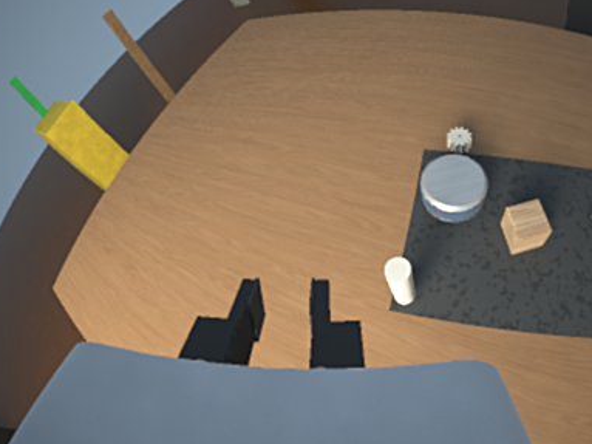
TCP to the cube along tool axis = 167 mm.
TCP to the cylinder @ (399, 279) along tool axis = 123 mm.
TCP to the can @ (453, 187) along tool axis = 239 mm.
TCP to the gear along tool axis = 313 mm.
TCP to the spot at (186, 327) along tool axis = 207 mm.
